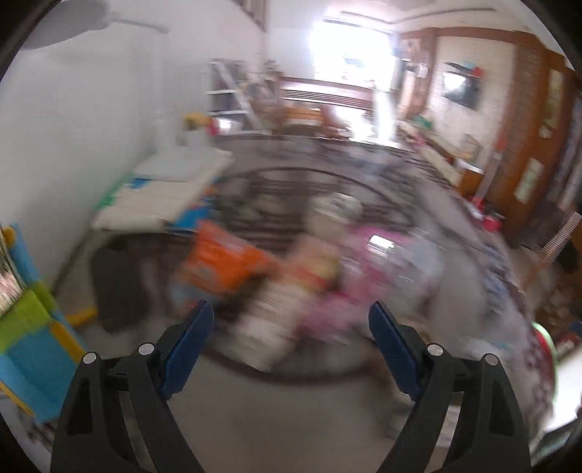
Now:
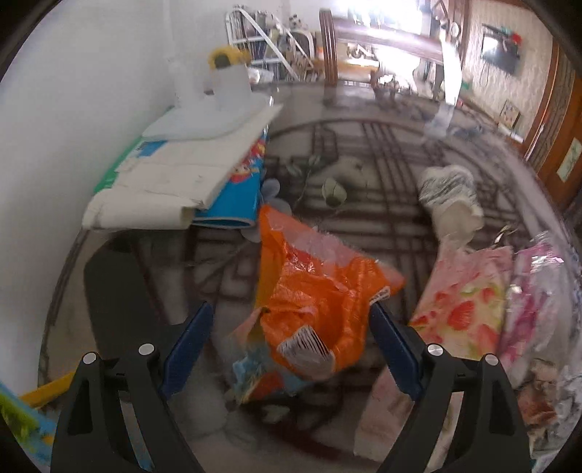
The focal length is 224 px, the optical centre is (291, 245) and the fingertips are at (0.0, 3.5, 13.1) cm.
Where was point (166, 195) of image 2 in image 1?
[149, 213]
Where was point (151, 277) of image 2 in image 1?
[135, 265]
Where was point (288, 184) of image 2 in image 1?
[226, 213]
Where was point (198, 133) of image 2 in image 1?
[171, 176]
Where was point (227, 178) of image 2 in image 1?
[187, 206]
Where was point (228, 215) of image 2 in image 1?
[186, 227]
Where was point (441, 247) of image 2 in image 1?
[305, 241]
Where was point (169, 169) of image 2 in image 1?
[151, 198]
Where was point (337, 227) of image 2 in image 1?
[248, 235]
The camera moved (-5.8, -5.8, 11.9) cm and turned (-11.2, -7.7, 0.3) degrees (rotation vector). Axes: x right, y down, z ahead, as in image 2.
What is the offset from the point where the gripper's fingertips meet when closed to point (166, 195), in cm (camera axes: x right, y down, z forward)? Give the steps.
In image 1: (149, 213)
Lens distortion: noticeable, but triangulation still works here
With the camera's turn undone = (149, 213) rotated by (11.2, 7.7, -0.3) degrees = (183, 171)
Parallax in y = 171 − 195 = -24 px
Pixels from centre = 171 − 245 = -74 px
Depth = (focal length × move down − pixels from centre × move ahead) ÷ parallax = (224 × (-5.8) − (-74) × 11.9) ÷ (-24) = (-1299.2 − (-880.6)) ÷ (-24) = -418.6 ÷ (-24) = 17.4 cm
Right of the camera ≈ -11.1 cm
Down from the camera ≈ -4.5 cm
Offset = (right, down, depth) − fingertips = (-11.1, -4.5, 17.4) − (0.0, 3.5, 13.1) = (-11.1, -8.0, 4.3) cm
Would closing now pinch that exact spot? no
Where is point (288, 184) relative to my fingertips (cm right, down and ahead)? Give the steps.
In image 1: (226, 213)
Lens distortion: too large to triangulate
Depth ≈ 22.8 cm
Right of the camera = (x − centre x) × depth ÷ focal length = (288 − 291) × 22.8 ÷ 224 = -0.3 cm
Down from the camera = (y − centre y) × depth ÷ focal length = (184 − 245) × 22.8 ÷ 224 = -6.2 cm
Offset = (right, down, depth) − fingertips = (-0.3, -6.2, 22.8) − (0.0, 3.5, 13.1) = (-0.3, -9.7, 9.7) cm
Would closing now pinch that exact spot? no
